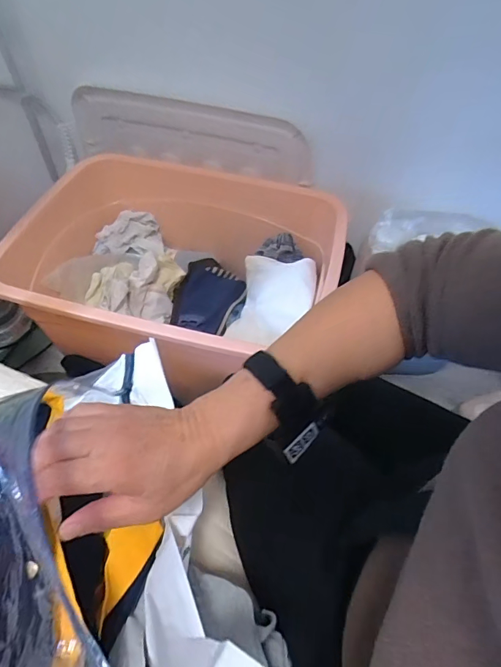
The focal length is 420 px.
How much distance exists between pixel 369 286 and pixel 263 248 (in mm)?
816

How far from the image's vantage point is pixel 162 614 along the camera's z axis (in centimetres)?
32.4

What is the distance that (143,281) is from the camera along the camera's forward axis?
1.086 m

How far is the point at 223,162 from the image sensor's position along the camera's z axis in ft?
4.047

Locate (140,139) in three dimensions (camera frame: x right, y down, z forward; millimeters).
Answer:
(-330, -584, 1272)

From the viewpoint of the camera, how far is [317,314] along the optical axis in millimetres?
361

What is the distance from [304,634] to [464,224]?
1113 millimetres

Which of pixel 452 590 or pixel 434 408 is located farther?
pixel 434 408

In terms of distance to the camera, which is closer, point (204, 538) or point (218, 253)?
point (204, 538)

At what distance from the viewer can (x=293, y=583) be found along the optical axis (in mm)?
444

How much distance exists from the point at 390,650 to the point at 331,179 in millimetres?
1067

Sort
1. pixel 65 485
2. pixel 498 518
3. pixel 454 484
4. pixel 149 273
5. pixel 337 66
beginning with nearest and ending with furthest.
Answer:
1. pixel 498 518
2. pixel 454 484
3. pixel 65 485
4. pixel 337 66
5. pixel 149 273

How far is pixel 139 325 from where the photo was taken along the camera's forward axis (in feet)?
2.670

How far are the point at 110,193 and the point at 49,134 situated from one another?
1.106 feet

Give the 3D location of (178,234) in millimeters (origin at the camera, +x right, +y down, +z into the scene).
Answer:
(-218, -300, 1283)

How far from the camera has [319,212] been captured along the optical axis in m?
1.087

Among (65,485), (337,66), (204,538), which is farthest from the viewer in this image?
(337,66)

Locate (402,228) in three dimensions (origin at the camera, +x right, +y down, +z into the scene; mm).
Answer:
(376, -260, 1047)

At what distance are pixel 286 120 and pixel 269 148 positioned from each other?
0.114 metres

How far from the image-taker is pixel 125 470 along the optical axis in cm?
29.8

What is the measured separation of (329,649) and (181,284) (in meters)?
0.945

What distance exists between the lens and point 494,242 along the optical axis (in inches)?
11.76
